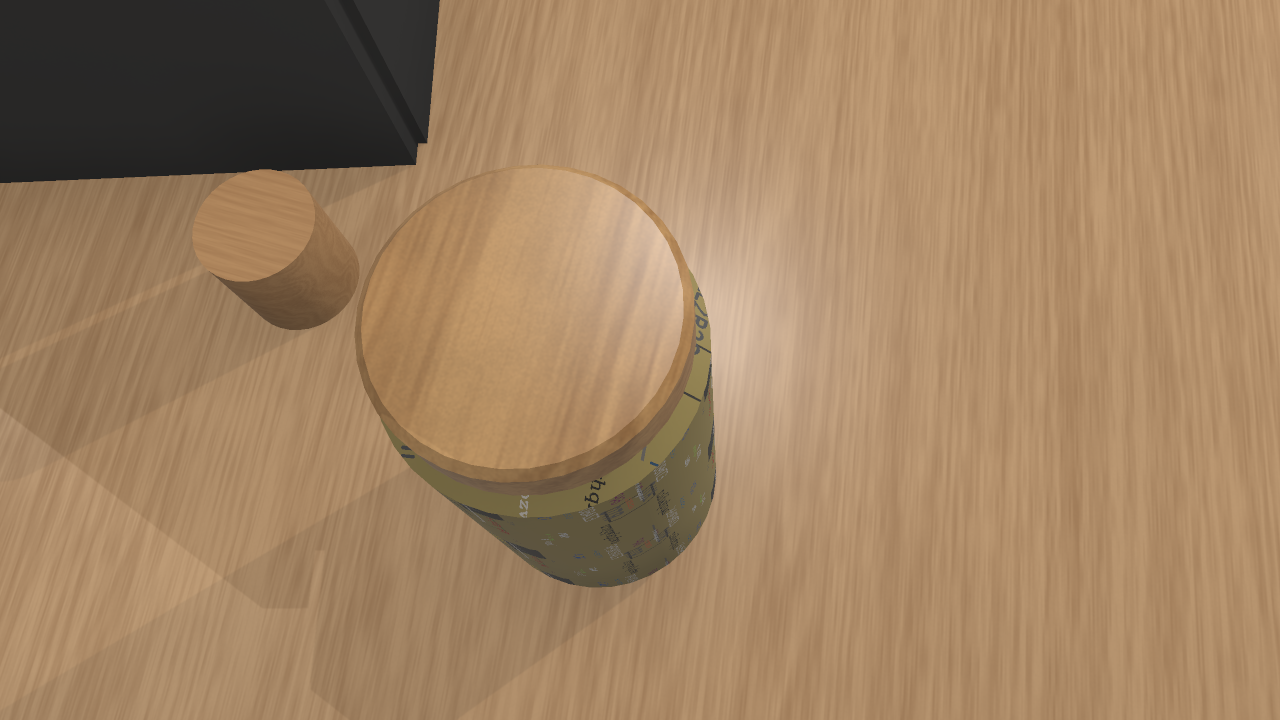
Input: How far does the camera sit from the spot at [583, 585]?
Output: around 11.6 inches
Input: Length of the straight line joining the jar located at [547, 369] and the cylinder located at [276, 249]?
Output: around 6.3 inches
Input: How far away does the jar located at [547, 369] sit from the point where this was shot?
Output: around 7.2 inches
